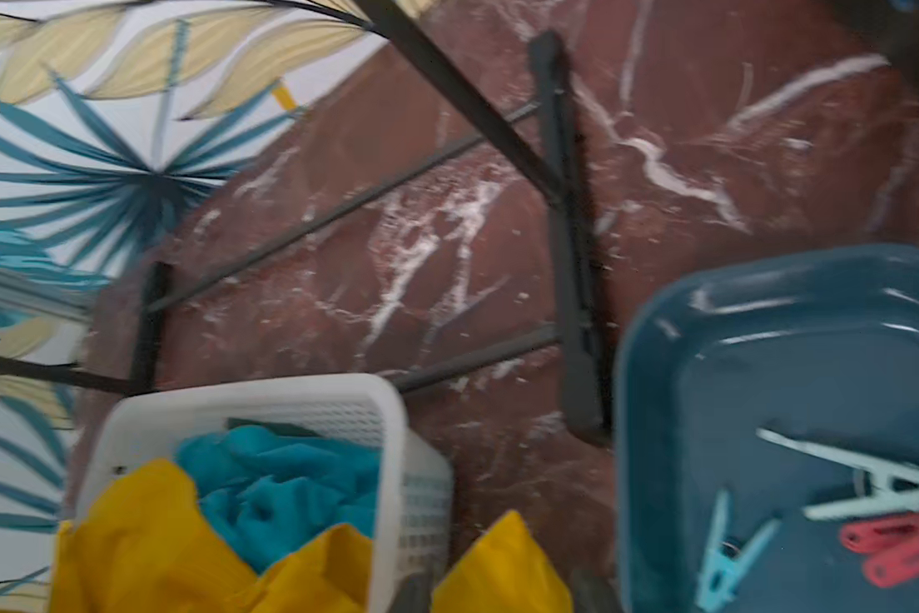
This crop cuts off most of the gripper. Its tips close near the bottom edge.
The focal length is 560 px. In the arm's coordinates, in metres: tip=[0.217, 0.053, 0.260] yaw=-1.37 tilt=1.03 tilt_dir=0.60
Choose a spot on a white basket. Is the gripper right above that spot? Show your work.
White basket: at (350, 406)
Going straight down, the gripper lands at: (768, 587)
Gap right in the image ≈ -0.216 m
Gap up in the image ≈ 0.092 m
Image right, in the arm's axes = (cos(yaw), sin(yaw)) = (cos(-1.37), sin(-1.37)) = (0.199, -0.980)
Image up, in the arm's axes = (-sin(yaw), cos(yaw)) = (0.980, 0.199)
Move = gap right * image right + gap up * image up = -0.216 * (0.199, -0.980) + 0.092 * (0.980, 0.199) = (0.047, 0.230) m
New position = tip + move = (0.217, 0.053) + (0.047, 0.230) = (0.264, 0.283) m
Length of the move = sqrt(0.047^2 + 0.230^2) = 0.235 m
Lined up (within 0.02 m)? 0.235 >= 0.02, so no
